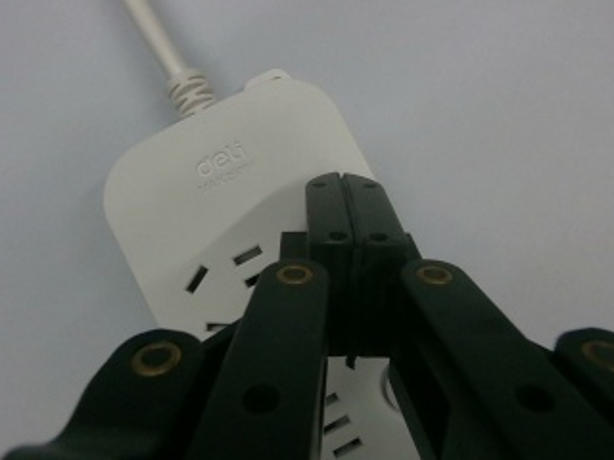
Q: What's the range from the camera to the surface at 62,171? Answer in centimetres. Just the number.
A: 14.6
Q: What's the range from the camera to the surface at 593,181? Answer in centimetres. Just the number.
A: 14.3
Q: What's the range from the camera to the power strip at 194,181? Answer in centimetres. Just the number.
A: 11.4
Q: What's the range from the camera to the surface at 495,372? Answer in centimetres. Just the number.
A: 5.5
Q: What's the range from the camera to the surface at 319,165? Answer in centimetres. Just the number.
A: 11.3
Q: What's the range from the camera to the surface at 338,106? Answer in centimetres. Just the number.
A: 14.6
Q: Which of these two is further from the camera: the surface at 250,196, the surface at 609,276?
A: surface at 609,276
